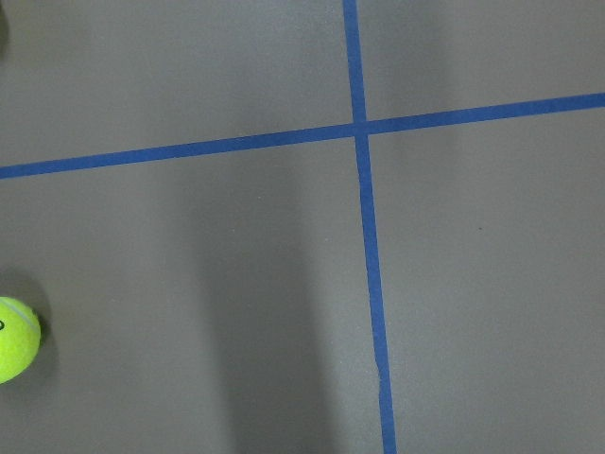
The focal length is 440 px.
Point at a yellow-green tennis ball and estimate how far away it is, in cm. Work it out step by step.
Location: (20, 325)
Edges: (20, 302), (20, 373)
Size in the image = 373 - 302 = 71 px
Physical size ≈ 5.5 cm
Distance from the camera = focal length × physical size / size in the image = 440 × 5.5 / 71 = 34.1 cm
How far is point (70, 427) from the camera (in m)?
0.38
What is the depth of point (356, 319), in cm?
34.3
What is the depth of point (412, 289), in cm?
33.6
